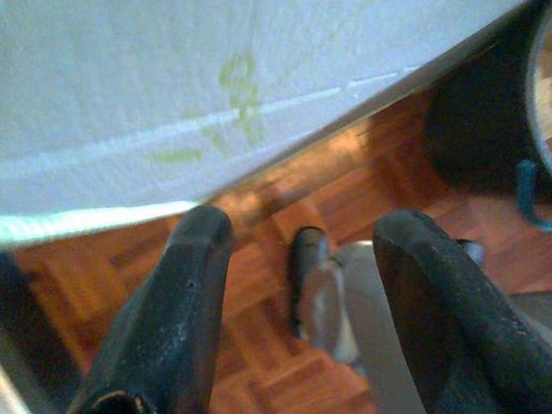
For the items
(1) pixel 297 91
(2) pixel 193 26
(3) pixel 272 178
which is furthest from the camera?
(3) pixel 272 178

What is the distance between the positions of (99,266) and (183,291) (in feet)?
2.181

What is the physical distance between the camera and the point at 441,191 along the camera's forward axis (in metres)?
0.643

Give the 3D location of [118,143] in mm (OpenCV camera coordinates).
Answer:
(-81, -34, 179)

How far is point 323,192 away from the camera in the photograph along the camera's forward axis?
64.0 centimetres

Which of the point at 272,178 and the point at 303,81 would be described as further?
the point at 272,178

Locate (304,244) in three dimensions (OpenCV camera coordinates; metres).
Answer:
(0.049, 0.063, 0.609)

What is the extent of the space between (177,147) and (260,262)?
0.447m

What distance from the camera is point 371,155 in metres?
0.637

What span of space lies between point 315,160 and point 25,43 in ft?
1.835

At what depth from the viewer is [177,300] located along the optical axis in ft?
0.205

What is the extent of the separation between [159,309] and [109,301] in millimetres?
669

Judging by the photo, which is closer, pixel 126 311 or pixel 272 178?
pixel 126 311

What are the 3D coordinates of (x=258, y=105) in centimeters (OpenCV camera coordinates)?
(-1.2, -6.7, 22.6)

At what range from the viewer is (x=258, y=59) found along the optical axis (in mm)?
168

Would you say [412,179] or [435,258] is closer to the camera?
[435,258]

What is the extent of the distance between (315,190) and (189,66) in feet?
1.657

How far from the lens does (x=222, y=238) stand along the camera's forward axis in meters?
0.091

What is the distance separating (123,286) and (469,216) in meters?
0.659

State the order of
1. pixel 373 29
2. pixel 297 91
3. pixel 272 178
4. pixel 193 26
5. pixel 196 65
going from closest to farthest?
pixel 193 26, pixel 196 65, pixel 373 29, pixel 297 91, pixel 272 178

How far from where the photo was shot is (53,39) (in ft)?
0.327

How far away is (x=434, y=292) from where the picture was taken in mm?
68

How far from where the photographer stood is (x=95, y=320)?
0.643 m
